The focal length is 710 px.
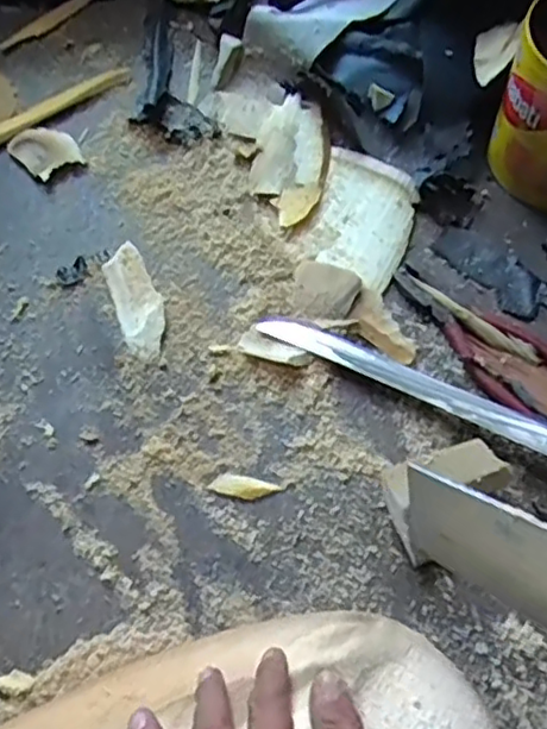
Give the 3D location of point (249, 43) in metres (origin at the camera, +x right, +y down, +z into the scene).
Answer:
(-0.027, -0.359, 0.784)

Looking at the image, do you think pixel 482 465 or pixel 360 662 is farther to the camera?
pixel 482 465

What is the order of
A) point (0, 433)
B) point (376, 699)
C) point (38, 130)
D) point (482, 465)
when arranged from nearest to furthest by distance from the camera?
point (376, 699), point (482, 465), point (0, 433), point (38, 130)

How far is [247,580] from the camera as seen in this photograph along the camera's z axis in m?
0.551

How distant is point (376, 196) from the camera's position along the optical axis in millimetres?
704

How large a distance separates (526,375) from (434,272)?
13.1cm

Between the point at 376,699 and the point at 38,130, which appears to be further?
the point at 38,130

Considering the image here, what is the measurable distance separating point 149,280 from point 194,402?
0.137 meters

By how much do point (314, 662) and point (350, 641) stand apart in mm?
30

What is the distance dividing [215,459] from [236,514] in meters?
0.050

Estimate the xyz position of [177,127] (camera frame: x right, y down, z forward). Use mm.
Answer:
(-102, -255, 759)

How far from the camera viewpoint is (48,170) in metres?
0.755

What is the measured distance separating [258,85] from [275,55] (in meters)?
0.036

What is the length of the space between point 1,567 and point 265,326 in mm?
293

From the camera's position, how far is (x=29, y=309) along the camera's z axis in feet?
2.229

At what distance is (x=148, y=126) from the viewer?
0.771 meters

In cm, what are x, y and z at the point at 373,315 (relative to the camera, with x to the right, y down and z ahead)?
(9.2, -4.5, 64.8)

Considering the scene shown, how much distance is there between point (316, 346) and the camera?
628 millimetres

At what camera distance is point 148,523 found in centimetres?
57.6

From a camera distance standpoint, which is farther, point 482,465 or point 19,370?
point 19,370

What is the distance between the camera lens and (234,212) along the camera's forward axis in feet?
2.346

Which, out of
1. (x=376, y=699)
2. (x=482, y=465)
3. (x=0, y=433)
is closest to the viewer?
(x=376, y=699)

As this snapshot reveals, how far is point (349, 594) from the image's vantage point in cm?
54.3
